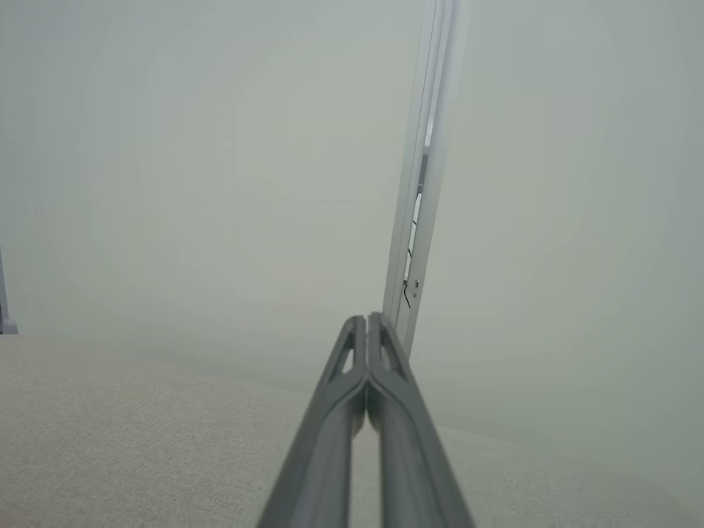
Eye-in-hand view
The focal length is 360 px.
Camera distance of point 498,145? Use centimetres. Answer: 64.3
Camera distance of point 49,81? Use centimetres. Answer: 77.6
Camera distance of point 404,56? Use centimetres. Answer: 64.5
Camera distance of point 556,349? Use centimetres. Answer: 67.6
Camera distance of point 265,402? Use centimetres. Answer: 48.4
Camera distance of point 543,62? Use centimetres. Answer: 59.6
